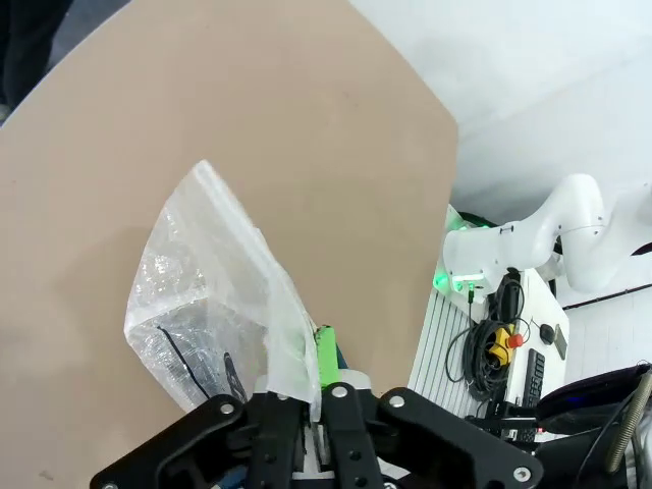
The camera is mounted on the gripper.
**I'd like to know how much farther pixel x=494, y=116 is than pixel x=455, y=315 from where the camera is. (in cm) No need to be exact. Leave out the unit.**
45

**Distance of pixel x=546, y=192 from the lens, in cm? No need to be exact. Leave out the unit.**
157

**Distance, pixel x=455, y=315 to pixel x=123, y=69, in cm? No need to be exact. Leave out the unit.**
86

**Estimate the distance between the camera and pixel x=188, y=105. (in cm) No need to be exact. Leave out the unit.**
36

**is pixel x=123, y=69 more distant from the lens than pixel x=309, y=230**
no

